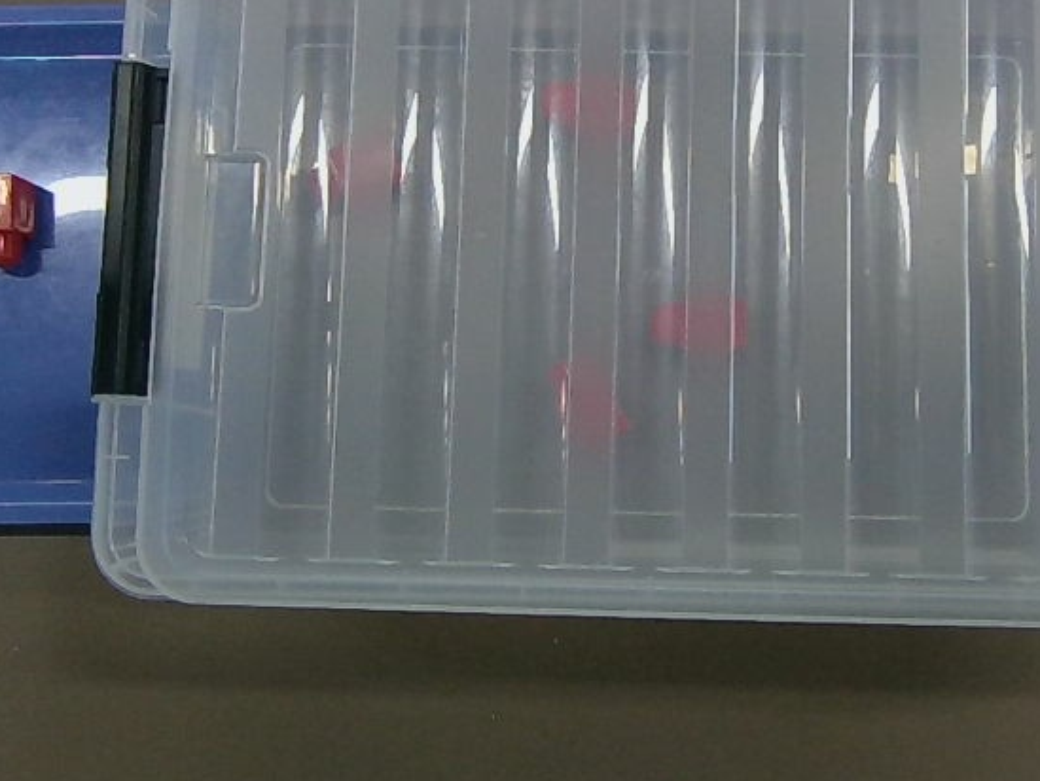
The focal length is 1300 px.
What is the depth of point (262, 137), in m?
0.697
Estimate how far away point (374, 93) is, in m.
0.699
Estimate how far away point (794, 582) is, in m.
0.665
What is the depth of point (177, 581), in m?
0.662
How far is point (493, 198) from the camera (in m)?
0.692
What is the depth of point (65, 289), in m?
0.848
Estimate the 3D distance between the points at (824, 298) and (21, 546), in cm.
54.1
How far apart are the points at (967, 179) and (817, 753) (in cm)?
38.5
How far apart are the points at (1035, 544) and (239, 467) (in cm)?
41.0
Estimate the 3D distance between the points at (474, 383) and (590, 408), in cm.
6.2
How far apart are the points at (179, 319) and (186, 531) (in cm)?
11.1
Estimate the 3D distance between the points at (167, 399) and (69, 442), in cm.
21.3
